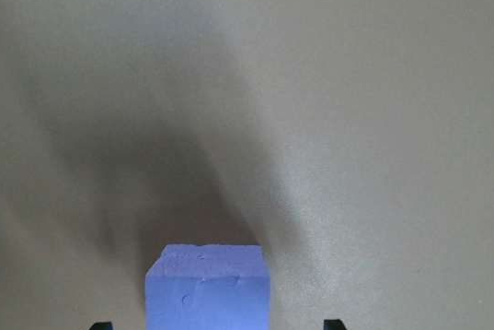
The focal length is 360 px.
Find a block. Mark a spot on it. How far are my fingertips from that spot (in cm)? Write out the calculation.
Where the fingertips would meet: pixel (219, 324), depth ≈ 16.4 cm
Block: pixel (207, 292), depth ≈ 16.4 cm
Ahead = object depth - fingertip depth = 16.4 - 16.4 = 0.0 cm
Right of the fingertips ≈ -0.6 cm
Down from the fingertips ≈ -1.5 cm
Total distance = sqrt(ahead^2 + right^2 + down^2) = sqrt(0.0^2 + (-0.6)^2 + (-1.5)^2) = 1.6 cm
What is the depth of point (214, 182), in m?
0.214
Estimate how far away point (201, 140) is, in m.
0.212
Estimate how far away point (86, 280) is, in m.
0.217
